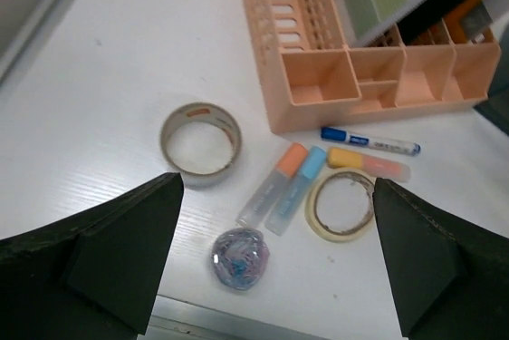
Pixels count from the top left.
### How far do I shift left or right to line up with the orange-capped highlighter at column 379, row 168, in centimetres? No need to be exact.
It's 12 cm right.

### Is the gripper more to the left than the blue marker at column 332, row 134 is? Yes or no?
Yes.

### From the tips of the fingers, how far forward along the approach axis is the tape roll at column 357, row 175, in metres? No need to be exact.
Roughly 0.18 m ahead of the tips.

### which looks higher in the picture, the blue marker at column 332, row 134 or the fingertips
The blue marker at column 332, row 134 is higher in the picture.

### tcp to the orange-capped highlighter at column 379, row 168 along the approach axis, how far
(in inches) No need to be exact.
7 in.

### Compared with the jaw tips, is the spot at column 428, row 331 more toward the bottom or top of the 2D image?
The spot at column 428, row 331 is nearer the bottom of the 2D image than the jaw tips.

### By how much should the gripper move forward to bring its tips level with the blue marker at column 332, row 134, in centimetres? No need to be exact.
Close to 22 cm.

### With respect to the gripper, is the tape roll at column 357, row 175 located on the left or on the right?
Right!

